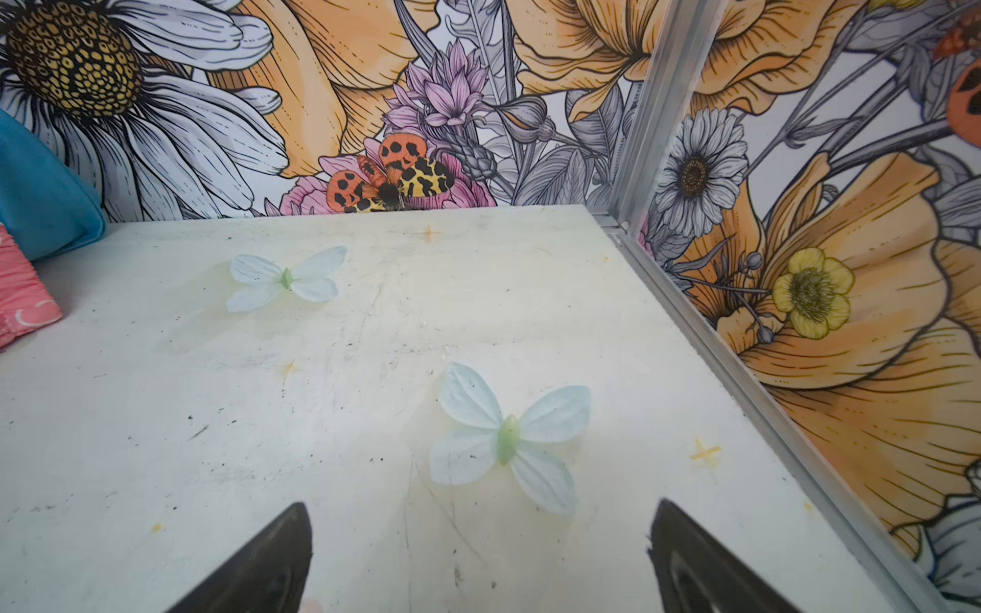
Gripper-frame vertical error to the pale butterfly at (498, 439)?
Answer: 2.8 in down
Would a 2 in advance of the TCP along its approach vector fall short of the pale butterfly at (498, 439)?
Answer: yes
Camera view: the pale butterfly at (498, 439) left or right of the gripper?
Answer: right
